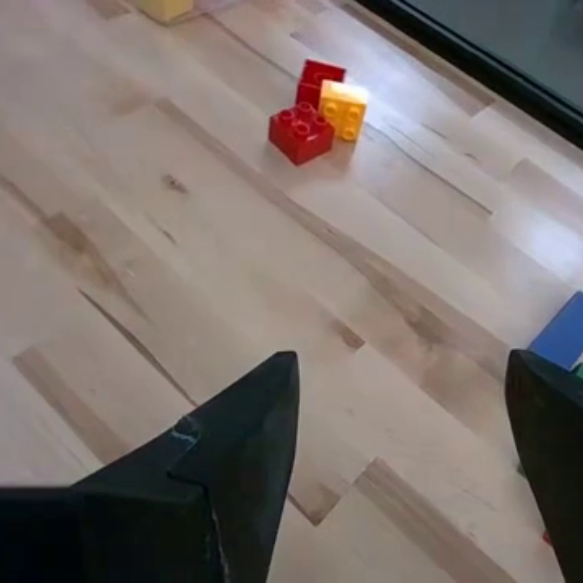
Operator: If a tool sweeps the blue block at pixel x=574, y=326 leftward in the camera image, does the blue block at pixel x=574, y=326 get closer to the yellow cube at pixel x=344, y=97?
Robot: yes
Operator: For a person standing opposite the camera and facing it, which side of the yellow cube at pixel x=344, y=97 is the blue block at pixel x=574, y=326 on from their point of view, right or left?
Robot: left
